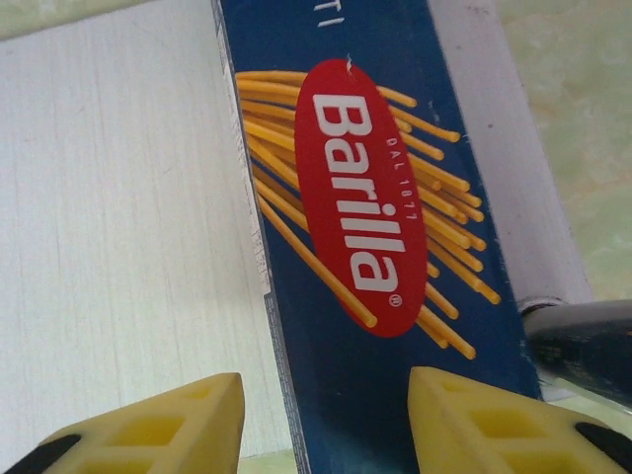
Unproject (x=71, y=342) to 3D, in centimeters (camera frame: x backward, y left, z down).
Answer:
(-15.3, 9.9, 4.2)

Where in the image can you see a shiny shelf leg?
(583, 336)

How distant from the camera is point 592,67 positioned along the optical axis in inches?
8.45

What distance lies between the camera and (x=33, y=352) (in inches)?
6.06

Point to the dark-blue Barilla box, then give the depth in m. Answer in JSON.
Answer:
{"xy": [375, 227], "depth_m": 0.107}

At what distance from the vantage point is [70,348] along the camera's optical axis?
153 millimetres

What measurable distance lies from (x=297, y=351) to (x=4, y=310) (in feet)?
0.446

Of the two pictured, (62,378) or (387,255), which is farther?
(62,378)

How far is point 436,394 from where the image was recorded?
7.4 centimetres

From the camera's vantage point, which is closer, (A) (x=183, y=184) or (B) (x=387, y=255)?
(B) (x=387, y=255)

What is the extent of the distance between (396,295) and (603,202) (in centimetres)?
16.7

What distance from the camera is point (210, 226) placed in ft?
0.509

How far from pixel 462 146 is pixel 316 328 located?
68mm

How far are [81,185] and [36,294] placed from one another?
0.049 metres

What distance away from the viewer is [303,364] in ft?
0.337

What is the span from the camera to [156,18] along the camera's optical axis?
0.174m

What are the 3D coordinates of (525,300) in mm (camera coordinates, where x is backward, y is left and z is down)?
(-137, -74, 23)

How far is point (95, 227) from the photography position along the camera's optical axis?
0.160 metres

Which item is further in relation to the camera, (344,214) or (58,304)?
(58,304)
